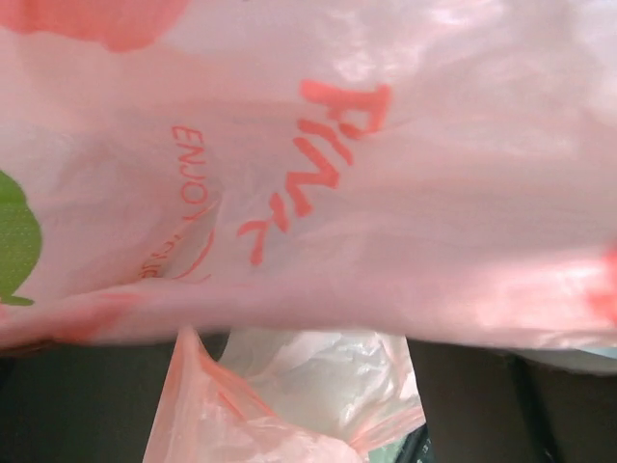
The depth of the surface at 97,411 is 3.5in.
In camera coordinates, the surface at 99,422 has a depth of 3.5in.
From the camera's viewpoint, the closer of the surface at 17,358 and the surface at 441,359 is the surface at 17,358.
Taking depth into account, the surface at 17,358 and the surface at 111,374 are 1.2in apart.
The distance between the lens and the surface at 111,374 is 3.7in.
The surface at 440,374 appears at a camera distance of 4.1in.
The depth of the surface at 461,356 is 3.6in.
